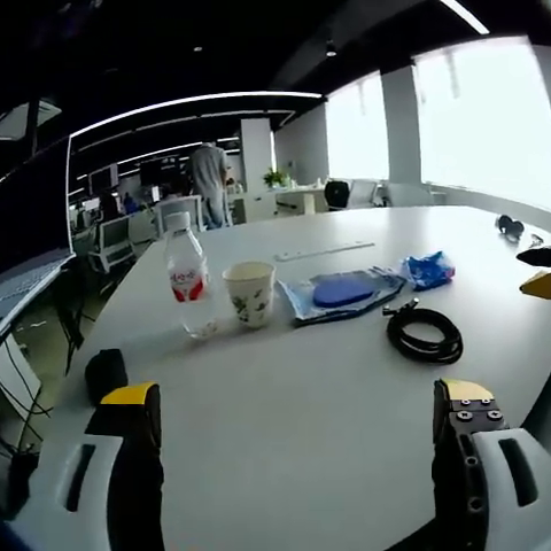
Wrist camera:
**Of the statements the plastic bottle at <188, 278> is nearer or the thin white strip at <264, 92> is nearer, regarding closeness to the lens, which one is an error?
A) the plastic bottle is nearer B) the thin white strip is nearer**
B

**For a time-of-flight sensor at the lens, would the paper cup or the thin white strip return its echo earlier? Select the thin white strip or the paper cup.
A) the thin white strip B) the paper cup**
B

